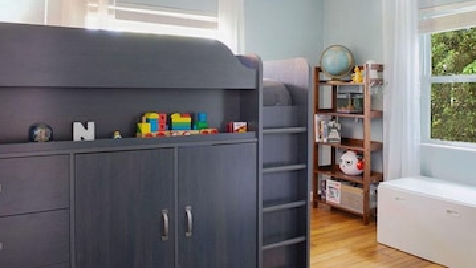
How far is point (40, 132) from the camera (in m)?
1.84
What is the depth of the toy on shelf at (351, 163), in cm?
427.3
